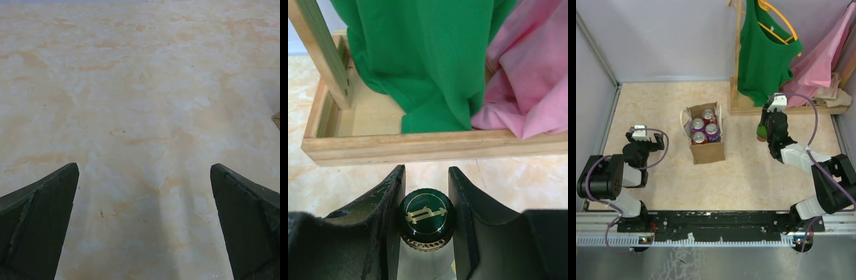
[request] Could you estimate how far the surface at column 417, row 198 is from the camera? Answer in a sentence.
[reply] Along the camera's viewing axis, the surface at column 417, row 198 is 112 mm out.
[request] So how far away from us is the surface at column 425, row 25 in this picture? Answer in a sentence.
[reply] Measured from the camera, the surface at column 425, row 25 is 202 mm away.
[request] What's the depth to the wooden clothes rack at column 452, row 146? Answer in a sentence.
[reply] Looking through the camera, the wooden clothes rack at column 452, row 146 is about 287 mm away.
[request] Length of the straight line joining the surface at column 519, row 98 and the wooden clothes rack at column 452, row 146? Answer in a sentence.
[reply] The Euclidean distance from the surface at column 519, row 98 to the wooden clothes rack at column 452, row 146 measures 105 mm.
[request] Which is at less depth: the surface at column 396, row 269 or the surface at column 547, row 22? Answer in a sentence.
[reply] When the surface at column 396, row 269 and the surface at column 547, row 22 are compared by distance to the camera, the closer is the surface at column 396, row 269.
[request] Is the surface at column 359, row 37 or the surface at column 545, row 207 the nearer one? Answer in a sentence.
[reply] Of the surface at column 359, row 37 and the surface at column 545, row 207, nearest the camera position is the surface at column 545, row 207.
